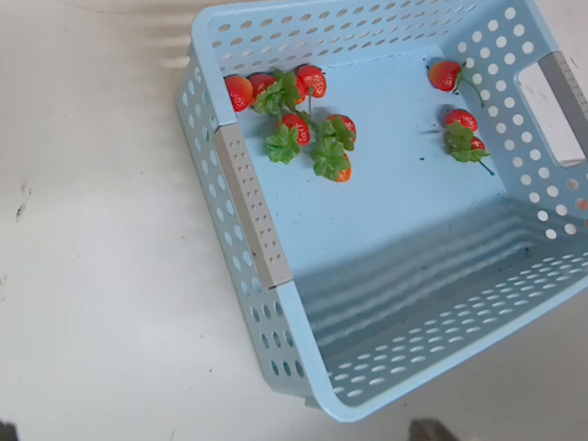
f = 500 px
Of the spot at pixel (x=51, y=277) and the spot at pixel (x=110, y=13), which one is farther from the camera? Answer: That would be the spot at pixel (x=110, y=13).
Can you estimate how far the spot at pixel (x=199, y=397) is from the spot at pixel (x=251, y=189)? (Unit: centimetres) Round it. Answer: It's about 12 centimeters.
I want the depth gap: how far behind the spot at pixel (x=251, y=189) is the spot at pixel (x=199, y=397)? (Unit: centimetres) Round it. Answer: by 5 centimeters
